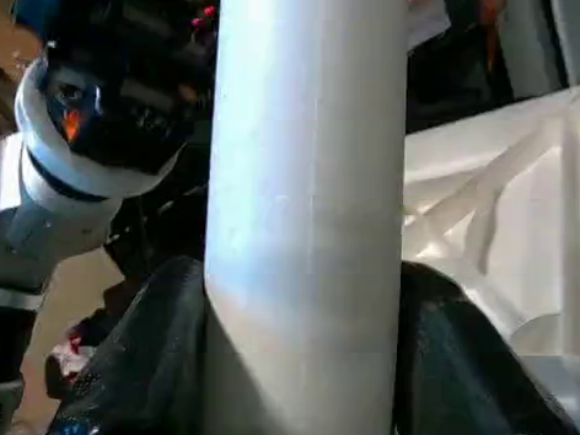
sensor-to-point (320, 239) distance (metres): 0.083
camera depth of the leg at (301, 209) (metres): 0.083
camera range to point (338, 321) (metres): 0.083
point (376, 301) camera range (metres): 0.087
